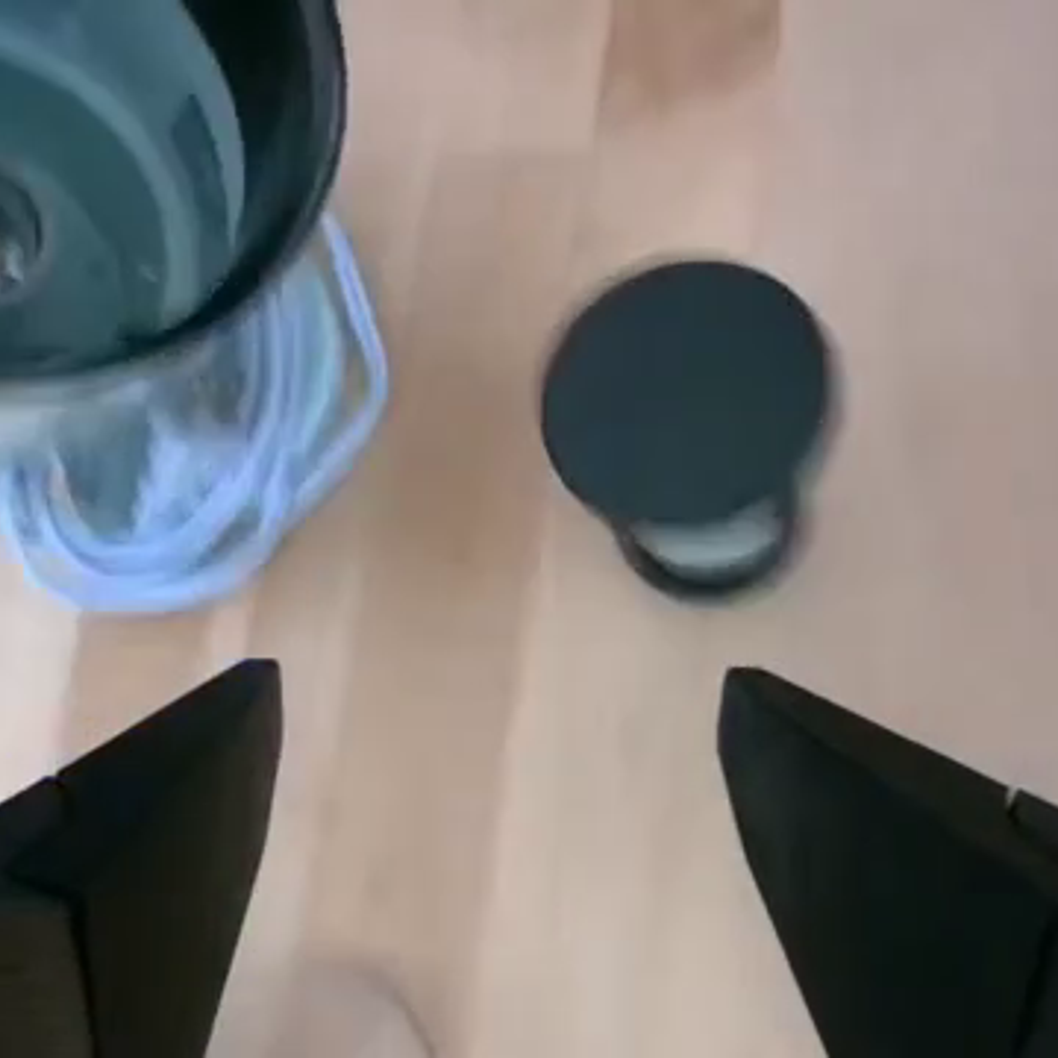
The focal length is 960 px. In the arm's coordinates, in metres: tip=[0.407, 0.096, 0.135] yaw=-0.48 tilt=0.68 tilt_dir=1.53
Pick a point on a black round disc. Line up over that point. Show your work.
Black round disc: pixel (689, 365)
Where the gripper would land: (631, 748)
Offset right in the image ≈ 0.023 m
Offset up in the image ≈ 0.056 m
Image right, in the arm's axes = (cos(yaw), sin(yaw)) = (cos(-0.48), sin(-0.48)) = (0.887, -0.462)
Image up, in the arm's axes = (-sin(yaw), cos(yaw)) = (0.462, 0.887)
Move = offset right × image right + offset up × image up = 0.023 × (0.887, -0.462) + 0.056 × (0.462, 0.887) = (0.046, 0.039) m
New position = tip + move = (0.407, 0.096) + (0.046, 0.039) = (0.453, 0.135) m
Distance to move = √(0.046² + 0.039²) = 0.060 m
Already lined up (within 0.02 m)? 0.060 ≥ 0.02, so no
